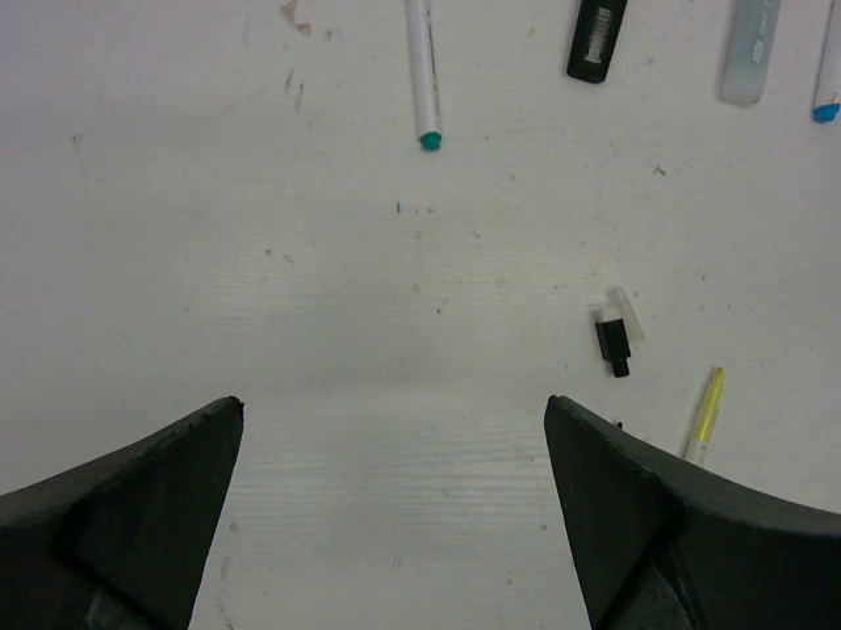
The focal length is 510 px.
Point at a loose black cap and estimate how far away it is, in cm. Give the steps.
Pixel: (613, 344)
Endpoints: (608, 321), (621, 377)
Size in the image = √((621 - 608)² + (377 - 321)²) = 57 px
True size ≈ 3.3 cm
Depth = focal length · true size / size in the image = 510 · 3.3 / 57 = 29.5 cm
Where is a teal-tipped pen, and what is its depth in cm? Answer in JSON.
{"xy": [421, 64], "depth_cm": 29.4}
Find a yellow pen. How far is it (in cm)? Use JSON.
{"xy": [704, 414], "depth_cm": 30.1}
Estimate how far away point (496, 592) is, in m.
0.291
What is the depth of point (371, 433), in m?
0.289
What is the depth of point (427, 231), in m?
0.296
